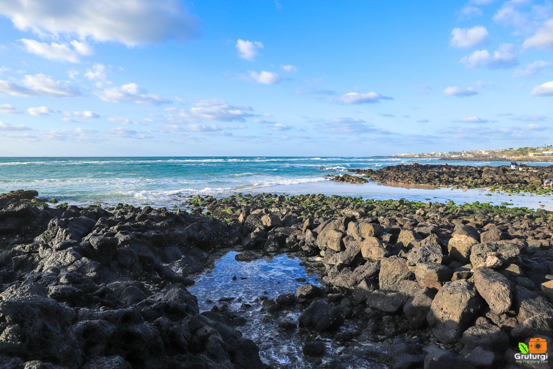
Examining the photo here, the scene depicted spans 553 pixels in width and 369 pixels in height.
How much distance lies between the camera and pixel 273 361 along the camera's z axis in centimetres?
584

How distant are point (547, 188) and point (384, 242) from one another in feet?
105

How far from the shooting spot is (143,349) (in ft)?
13.4

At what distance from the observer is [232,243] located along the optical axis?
13.6 meters

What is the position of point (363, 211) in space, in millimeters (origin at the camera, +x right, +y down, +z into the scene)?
(5062, 1554, 19094)

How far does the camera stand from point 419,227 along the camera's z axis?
38.2ft

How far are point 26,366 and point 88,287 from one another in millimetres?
3000

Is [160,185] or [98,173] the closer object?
[160,185]

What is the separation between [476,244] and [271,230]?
8.07 metres

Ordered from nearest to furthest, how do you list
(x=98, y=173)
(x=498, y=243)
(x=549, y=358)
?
(x=549, y=358) < (x=498, y=243) < (x=98, y=173)

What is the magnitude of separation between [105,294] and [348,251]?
6987mm

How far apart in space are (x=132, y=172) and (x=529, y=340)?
188 feet

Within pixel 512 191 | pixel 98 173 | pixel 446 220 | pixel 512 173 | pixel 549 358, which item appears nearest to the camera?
pixel 549 358

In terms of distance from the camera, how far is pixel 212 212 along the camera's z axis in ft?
65.3

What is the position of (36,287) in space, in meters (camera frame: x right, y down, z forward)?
(-3.53, 1.52, 4.81)

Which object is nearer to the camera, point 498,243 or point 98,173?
point 498,243

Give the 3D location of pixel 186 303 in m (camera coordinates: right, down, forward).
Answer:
(-1.57, 2.08, 5.73)

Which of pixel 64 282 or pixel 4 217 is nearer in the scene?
pixel 64 282

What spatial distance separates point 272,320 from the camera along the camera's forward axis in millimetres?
7309

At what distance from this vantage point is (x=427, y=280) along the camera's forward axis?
24.4 ft

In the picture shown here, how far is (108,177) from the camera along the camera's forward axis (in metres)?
45.9

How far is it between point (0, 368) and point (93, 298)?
7.91ft

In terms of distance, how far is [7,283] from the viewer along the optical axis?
6996mm
